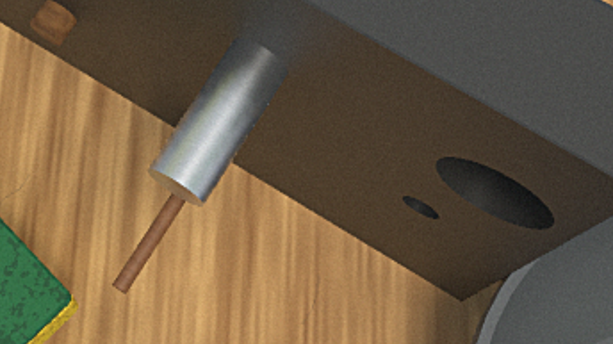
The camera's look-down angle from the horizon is 75°.
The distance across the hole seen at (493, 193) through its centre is 32 mm.
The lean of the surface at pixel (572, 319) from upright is 55°.
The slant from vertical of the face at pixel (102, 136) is 90°.
